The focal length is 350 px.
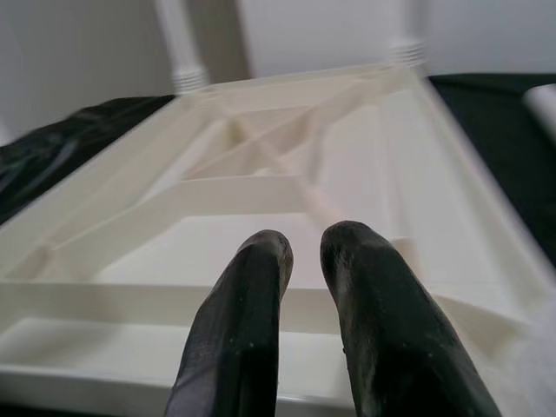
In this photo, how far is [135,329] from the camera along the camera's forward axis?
0.570 feet

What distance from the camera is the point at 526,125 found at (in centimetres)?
33.7

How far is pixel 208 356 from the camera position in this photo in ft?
0.190

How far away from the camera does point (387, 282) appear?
0.067 m

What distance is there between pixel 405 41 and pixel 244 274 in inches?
17.46

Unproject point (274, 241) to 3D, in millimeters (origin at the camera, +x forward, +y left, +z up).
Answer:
(88, 1, -9)

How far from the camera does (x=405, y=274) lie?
0.230 ft

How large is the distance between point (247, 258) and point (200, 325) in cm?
1.8

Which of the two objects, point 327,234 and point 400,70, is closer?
point 327,234

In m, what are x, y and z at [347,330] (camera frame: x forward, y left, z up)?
(0.071, -0.014, -0.026)

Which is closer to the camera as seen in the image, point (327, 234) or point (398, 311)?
point (398, 311)

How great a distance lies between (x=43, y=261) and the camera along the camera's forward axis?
21.3 centimetres

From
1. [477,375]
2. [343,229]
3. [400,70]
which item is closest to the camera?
[477,375]

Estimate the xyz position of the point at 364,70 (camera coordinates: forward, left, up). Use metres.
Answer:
(0.452, -0.111, 0.173)

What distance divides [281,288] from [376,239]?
2.6cm

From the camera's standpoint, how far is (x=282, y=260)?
8.3cm

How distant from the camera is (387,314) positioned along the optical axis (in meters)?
0.061

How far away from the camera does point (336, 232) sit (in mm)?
92

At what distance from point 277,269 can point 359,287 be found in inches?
0.70

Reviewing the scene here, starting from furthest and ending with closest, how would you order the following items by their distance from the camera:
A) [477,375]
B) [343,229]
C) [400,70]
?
[400,70], [343,229], [477,375]

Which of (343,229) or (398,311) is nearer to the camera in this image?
(398,311)

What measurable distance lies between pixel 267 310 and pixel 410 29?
1.484 ft

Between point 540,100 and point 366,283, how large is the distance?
0.398m
